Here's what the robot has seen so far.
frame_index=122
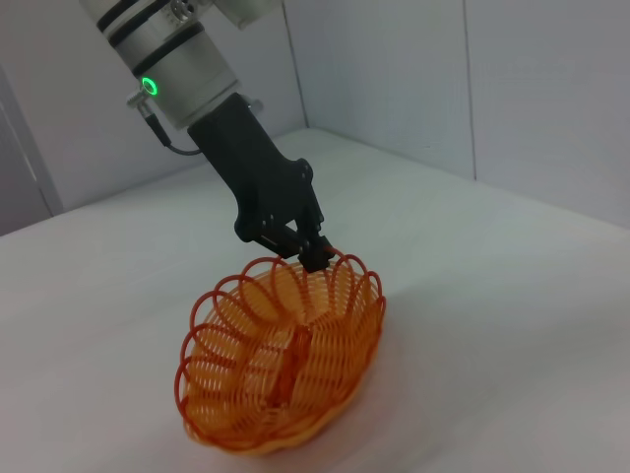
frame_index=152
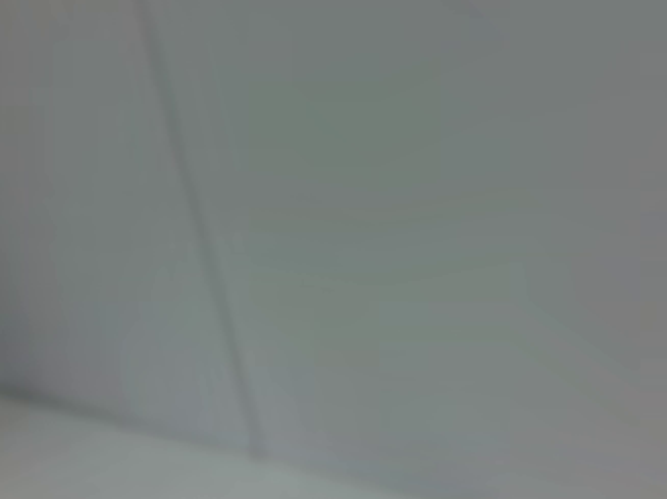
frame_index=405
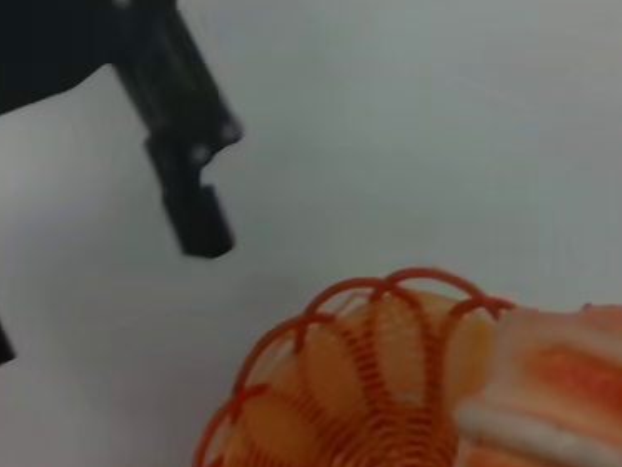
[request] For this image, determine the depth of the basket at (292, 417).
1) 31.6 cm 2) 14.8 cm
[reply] 1
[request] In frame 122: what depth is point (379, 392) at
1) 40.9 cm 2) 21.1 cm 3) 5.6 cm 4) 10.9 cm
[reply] 1
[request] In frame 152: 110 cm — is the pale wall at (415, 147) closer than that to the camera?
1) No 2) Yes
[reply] 2
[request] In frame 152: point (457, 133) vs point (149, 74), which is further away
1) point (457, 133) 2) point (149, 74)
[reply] 2
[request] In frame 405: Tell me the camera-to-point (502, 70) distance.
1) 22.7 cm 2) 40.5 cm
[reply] 2
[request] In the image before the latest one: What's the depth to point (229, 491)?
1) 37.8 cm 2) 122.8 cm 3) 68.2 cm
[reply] 3
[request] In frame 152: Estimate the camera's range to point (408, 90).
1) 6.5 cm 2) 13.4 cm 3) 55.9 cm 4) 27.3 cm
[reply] 3
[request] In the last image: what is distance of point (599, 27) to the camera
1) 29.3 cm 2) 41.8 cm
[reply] 2
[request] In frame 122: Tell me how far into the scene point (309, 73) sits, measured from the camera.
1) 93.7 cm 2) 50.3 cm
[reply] 1
